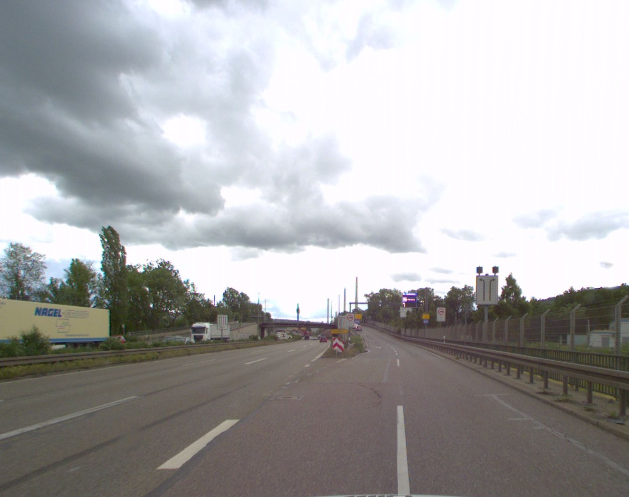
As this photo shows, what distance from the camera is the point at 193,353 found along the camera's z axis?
36327 mm

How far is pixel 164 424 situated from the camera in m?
7.51

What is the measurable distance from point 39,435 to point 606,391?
10.8 metres

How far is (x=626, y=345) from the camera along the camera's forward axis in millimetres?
8301

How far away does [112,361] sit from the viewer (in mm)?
24333

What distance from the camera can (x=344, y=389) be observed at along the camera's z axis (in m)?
11.6

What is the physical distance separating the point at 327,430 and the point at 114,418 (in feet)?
13.9

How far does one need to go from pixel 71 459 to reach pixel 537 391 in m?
9.56

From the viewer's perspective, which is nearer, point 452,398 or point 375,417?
point 375,417

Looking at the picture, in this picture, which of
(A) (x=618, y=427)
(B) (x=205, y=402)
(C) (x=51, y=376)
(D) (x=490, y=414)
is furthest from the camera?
(C) (x=51, y=376)

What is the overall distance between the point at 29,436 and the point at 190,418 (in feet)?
7.65

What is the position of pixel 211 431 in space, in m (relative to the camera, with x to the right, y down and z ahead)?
(-1.59, 2.83, 6.75)

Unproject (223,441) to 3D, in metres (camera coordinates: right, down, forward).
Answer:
(-1.26, 2.67, 5.97)

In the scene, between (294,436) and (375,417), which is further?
(375,417)

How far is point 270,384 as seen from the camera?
44.0 feet

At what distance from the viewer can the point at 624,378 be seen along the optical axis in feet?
21.8

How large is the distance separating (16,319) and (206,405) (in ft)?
91.1

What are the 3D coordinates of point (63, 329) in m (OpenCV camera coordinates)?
(-19.15, 6.42, 36.17)

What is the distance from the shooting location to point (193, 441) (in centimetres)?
607

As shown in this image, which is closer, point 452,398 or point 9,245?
point 452,398

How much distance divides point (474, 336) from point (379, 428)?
72.5 ft

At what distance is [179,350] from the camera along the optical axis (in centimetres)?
3418

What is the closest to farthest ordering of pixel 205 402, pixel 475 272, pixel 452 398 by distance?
pixel 452 398 < pixel 205 402 < pixel 475 272
